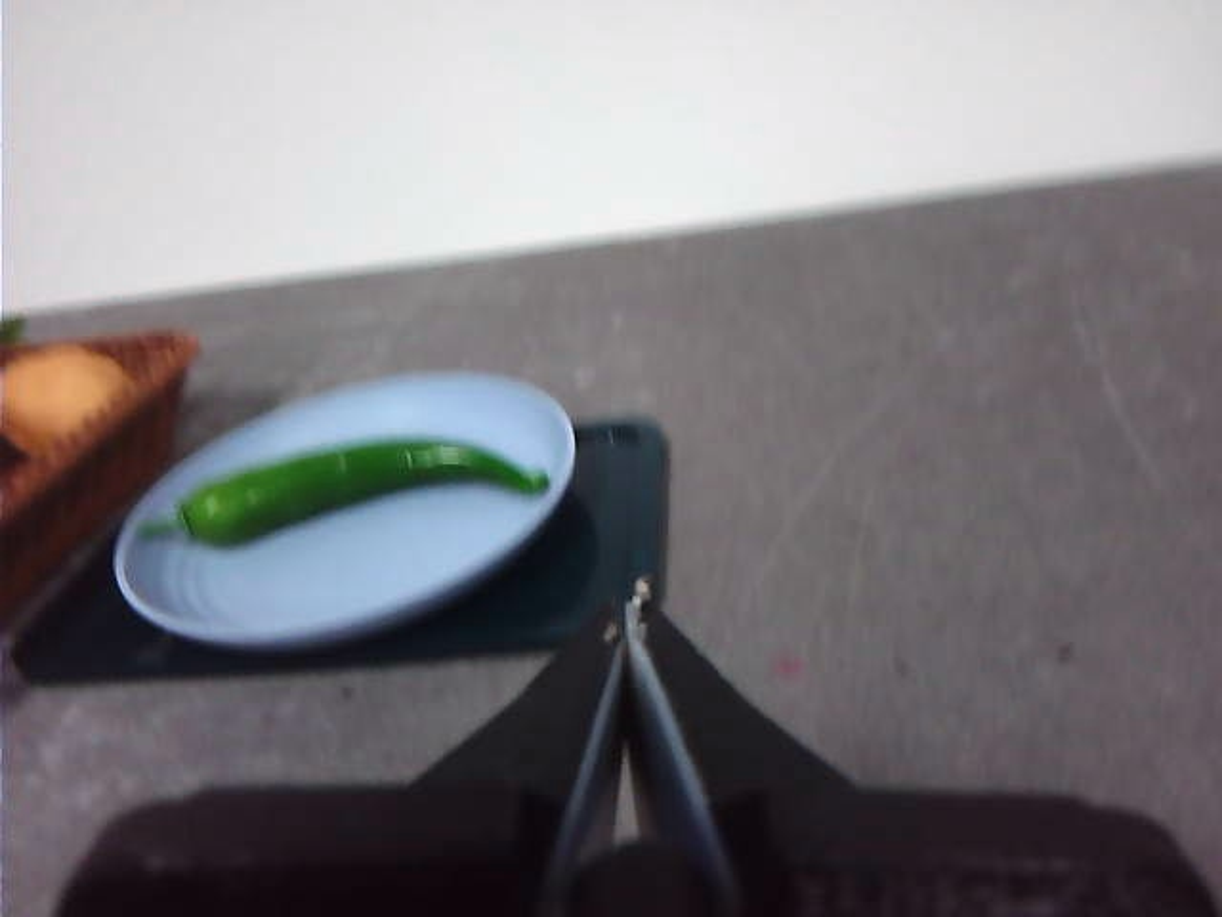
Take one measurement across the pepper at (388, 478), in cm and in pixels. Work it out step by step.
Physical size ≈ 14.6 cm
Edge pixels: (176, 515), (505, 458)
Size in pixels = sqrt((505 - 176)^2 + (515 - 458)^2) = 334 px
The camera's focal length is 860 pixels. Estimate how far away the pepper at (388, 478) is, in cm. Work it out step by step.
Distance from the camera = focal length * physical size / size in pixels = 860 * 14.6 / 334 = 37.6 cm
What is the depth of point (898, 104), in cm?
68.3
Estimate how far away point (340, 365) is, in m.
0.59
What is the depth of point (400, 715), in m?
0.30
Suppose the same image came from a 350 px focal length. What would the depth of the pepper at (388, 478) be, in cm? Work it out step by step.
Distance from the camera = focal length * physical size / size in pixels = 350 * 14.6 / 334 = 15.3 cm
